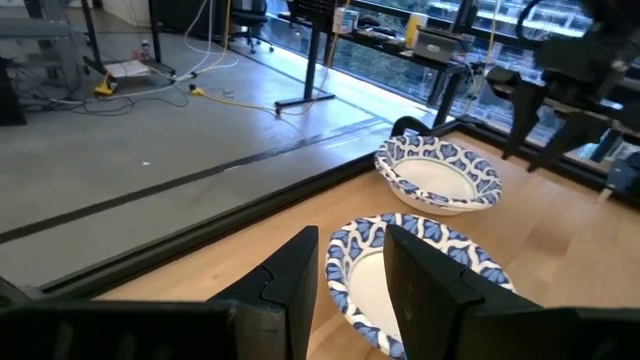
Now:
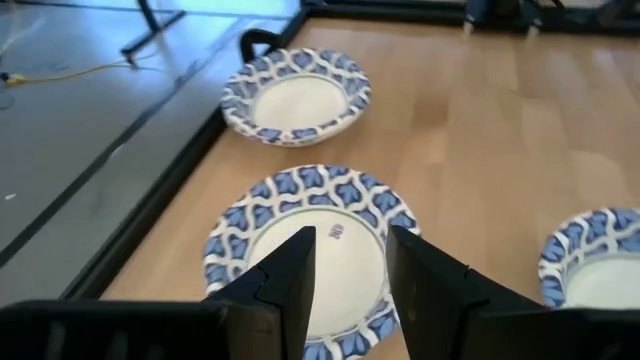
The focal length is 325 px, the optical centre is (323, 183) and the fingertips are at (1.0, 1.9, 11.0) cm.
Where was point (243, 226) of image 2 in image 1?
[364, 237]
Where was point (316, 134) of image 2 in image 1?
[447, 202]
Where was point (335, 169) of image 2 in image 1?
[455, 233]
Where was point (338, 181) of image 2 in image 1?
[454, 244]
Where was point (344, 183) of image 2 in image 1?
[459, 247]
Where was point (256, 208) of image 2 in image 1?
[378, 230]
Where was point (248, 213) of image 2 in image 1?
[372, 230]
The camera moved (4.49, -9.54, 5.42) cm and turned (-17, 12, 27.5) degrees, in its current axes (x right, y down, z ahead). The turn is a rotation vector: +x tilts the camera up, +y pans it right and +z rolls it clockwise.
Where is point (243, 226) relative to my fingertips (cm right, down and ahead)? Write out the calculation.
In image 1: (364, 237)
Lens distortion: small
With the camera's turn undone = (364, 237) rotated by (17, -12, -27.5) degrees = (295, 134)
Shift in y = 134 − 226 = -92 px
Pixels from centre = 134 − 183 = -49 px
Depth = (focal length × move down − pixels from centre × move ahead) / shift = (325 × (-9.54) − (-49) × 5.42) / (-92) = (-3100.5 − (-265.58)) / (-92) = -2834.92 / (-92) = 30.8 cm
Right of the camera = (x − centre x) × depth / focal length = (243 − 323) × 30.8 / 325 = -7.6 cm
Down from the camera = (y − centre y) × depth / focal length = (226 − 183) × 30.8 / 325 = 4.1 cm
From the fingertips = (right, down, depth) − fingertips = (-7.6, 4.1, 30.8) − (1.0, 1.9, 11.0) = (-8.6, 2.2, 19.8) cm
Between the fingers? no
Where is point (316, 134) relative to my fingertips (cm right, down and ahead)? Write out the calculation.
In image 1: (447, 202)
Lens distortion: small
With the camera's turn undone = (447, 202) rotated by (17, -12, -27.5) degrees = (352, 65)
Shift in y = 65 − 134 = -69 px
Pixels from centre = 65 − 183 = -118 px
Depth = (focal length × move down − pixels from centre × move ahead) / shift = (325 × (-9.54) − (-118) × 5.42) / (-69) = (-3100.5 − (-639.56)) / (-69) = -2460.94 / (-69) = 35.7 cm
Right of the camera = (x − centre x) × depth / focal length = (316 − 323) × 35.7 / 325 = -0.8 cm
Down from the camera = (y − centre y) × depth / focal length = (134 − 183) × 35.7 / 325 = -5.4 cm
From the fingertips = (right, down, depth) − fingertips = (-0.8, -5.4, 35.7) − (1.0, 1.9, 11.0) = (-1.8, -7.3, 24.7) cm
Between the fingers? no
